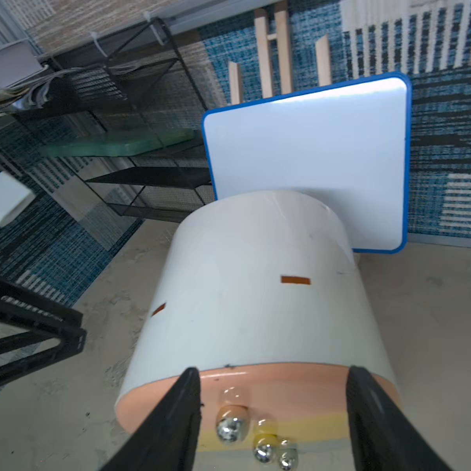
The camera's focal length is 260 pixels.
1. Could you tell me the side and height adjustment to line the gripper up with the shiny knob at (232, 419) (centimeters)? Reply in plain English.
To point right at the shiny knob at (232, 419), I need to shift 2.8 cm left and 8.9 cm down.
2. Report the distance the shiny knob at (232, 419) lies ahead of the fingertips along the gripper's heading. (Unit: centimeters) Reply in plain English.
Along the tool axis, the shiny knob at (232, 419) sits beyond the tool tip by 4.0 cm.
